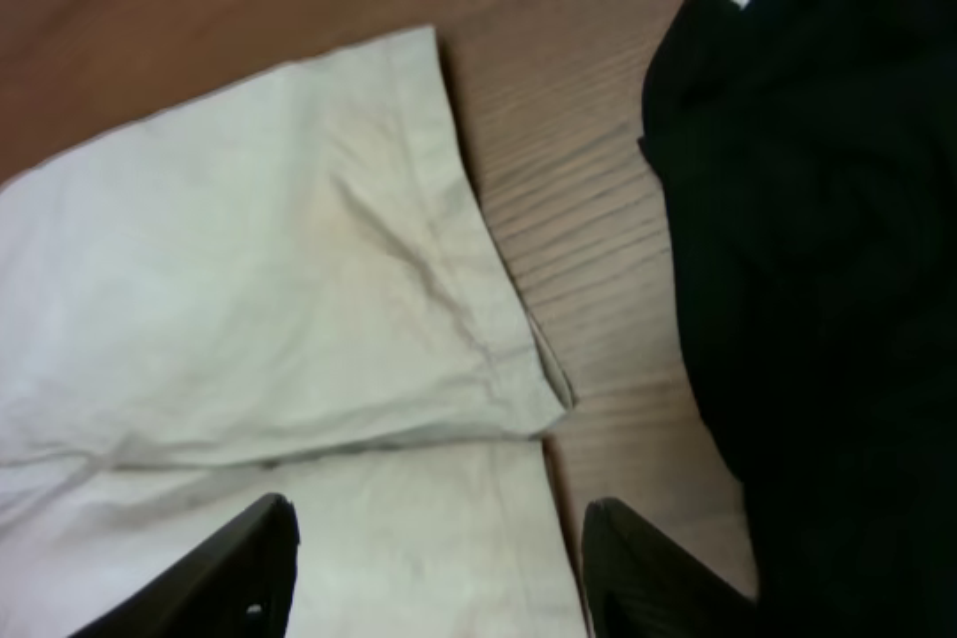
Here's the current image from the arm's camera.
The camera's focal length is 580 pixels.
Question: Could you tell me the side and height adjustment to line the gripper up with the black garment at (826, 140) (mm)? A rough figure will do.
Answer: Right: 164mm; up: 39mm.

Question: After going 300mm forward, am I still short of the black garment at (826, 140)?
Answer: No.

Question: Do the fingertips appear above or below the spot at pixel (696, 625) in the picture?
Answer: Above.

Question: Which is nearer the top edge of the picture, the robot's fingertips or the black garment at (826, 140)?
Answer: The black garment at (826, 140).

